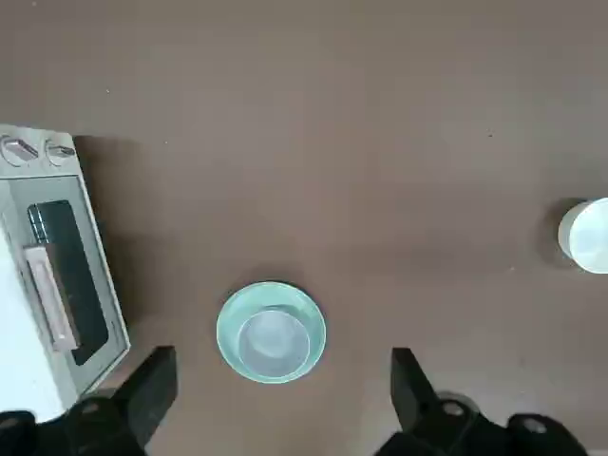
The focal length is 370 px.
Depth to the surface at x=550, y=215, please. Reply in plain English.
It's 597 millimetres away.
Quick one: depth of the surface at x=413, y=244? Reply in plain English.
It's roughly 610 millimetres from the lens.
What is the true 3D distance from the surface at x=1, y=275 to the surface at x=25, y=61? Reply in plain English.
approx 365 millimetres
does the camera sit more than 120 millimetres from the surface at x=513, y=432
no
